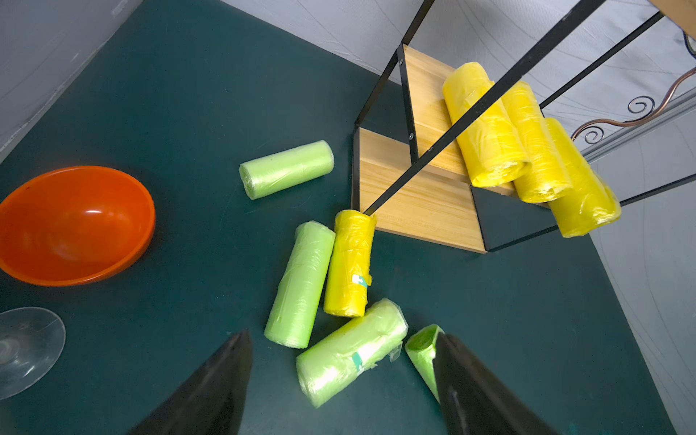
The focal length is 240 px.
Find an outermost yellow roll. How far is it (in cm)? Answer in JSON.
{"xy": [588, 207], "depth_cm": 25.3}
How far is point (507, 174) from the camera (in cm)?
25.5
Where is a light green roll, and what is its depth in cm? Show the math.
Pixel: (368, 339)
Edge pixels: (301, 388), (403, 318)
Size in pixels = √((403 - 301)² + (388 - 318)²) = 124 px
Physical size ≈ 14.0 cm
Depth = focal length · physical size / size in pixels = 240 · 14.0 / 124 = 27.1 cm
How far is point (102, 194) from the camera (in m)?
0.263
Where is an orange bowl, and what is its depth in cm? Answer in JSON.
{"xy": [78, 218], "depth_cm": 25.8}
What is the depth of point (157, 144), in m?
0.337
